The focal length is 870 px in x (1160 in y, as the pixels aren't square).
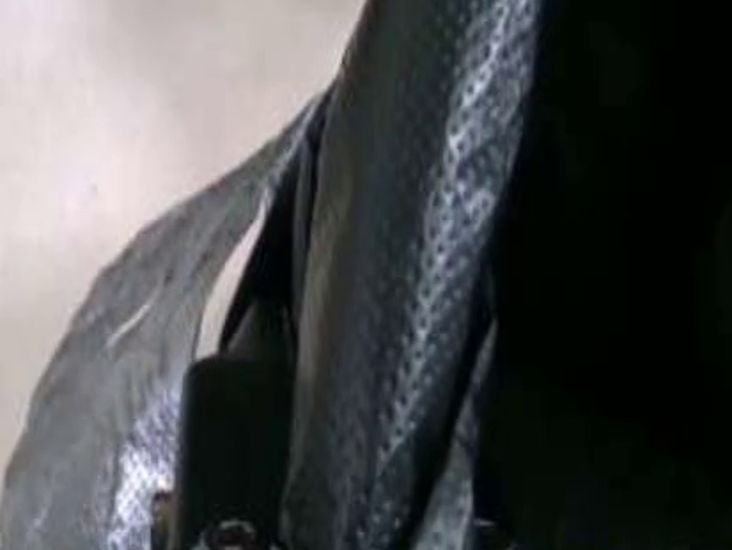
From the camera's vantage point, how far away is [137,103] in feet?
1.29

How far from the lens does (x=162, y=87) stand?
15.56 inches

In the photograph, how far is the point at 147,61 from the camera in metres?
0.39

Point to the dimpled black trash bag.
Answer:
(436, 212)

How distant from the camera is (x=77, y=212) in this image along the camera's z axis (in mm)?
404
